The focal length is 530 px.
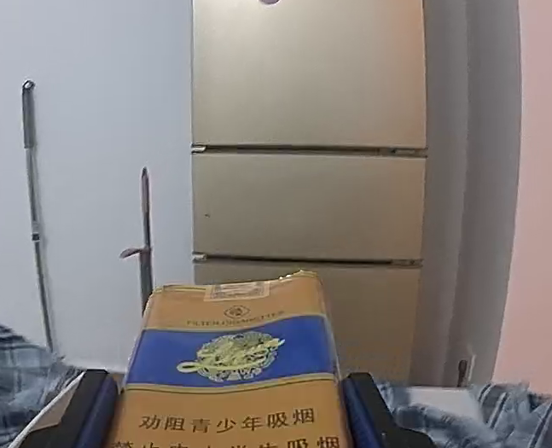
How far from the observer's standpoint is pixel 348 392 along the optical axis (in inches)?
4.26

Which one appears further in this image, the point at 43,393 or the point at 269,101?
the point at 269,101

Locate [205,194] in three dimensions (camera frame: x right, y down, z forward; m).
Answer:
(-0.159, -0.068, 1.180)

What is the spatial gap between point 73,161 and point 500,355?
4.849ft

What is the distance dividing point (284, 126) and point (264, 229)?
0.23 metres

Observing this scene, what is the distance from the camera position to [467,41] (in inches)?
61.83

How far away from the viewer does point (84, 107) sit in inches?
66.18

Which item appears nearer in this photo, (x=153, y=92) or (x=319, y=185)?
(x=319, y=185)

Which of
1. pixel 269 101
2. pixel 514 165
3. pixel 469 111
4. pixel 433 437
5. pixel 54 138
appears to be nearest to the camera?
pixel 433 437

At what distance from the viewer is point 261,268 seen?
1.19 metres

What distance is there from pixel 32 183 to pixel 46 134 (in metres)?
0.18

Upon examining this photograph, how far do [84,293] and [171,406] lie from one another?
5.981 feet

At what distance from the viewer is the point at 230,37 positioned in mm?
1117

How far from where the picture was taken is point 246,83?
1131 millimetres

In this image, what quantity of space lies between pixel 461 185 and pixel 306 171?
740 millimetres

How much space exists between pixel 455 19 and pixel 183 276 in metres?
1.26

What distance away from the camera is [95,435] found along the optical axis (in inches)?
3.50

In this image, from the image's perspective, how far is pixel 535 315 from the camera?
1.24 m

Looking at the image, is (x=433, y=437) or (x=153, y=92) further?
(x=153, y=92)

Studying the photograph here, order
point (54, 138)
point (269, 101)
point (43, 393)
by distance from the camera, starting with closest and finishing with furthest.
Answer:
point (43, 393) → point (269, 101) → point (54, 138)

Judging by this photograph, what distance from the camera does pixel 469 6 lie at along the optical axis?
1.51 meters

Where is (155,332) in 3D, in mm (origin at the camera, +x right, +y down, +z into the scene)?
(-31, 28, 132)

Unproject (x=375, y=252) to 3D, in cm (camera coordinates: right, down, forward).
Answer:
(22.5, 6.2, 116.8)
